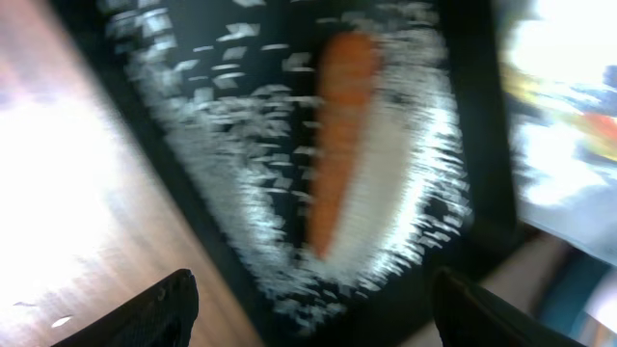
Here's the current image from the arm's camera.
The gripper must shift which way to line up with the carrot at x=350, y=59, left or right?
Looks like right.
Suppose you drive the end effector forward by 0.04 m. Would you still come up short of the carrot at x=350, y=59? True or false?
true
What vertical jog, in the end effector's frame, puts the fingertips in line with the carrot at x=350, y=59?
The gripper should go 0.055 m up.
